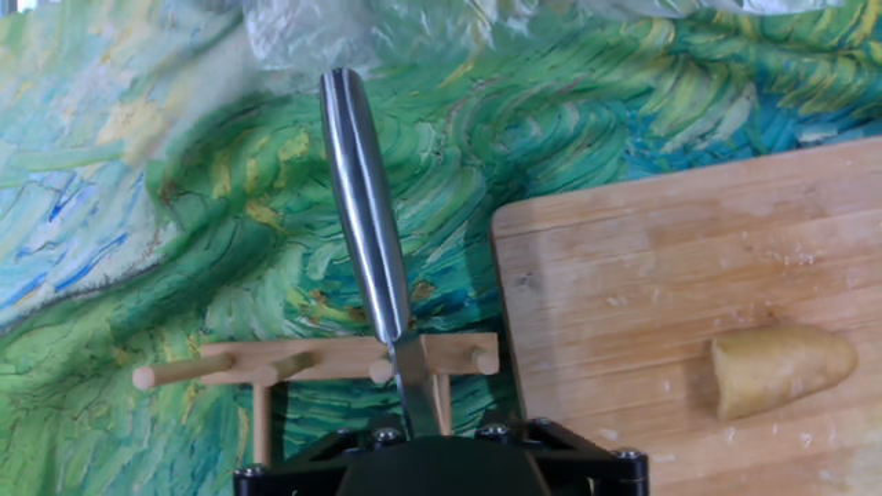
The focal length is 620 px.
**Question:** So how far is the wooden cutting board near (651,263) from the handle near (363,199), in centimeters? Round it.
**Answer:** 17

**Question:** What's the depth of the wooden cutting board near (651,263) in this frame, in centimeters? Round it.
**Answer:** 33

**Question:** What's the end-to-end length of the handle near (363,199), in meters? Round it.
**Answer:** 0.12

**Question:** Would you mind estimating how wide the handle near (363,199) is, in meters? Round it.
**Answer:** 0.02

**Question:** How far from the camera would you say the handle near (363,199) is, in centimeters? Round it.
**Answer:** 25

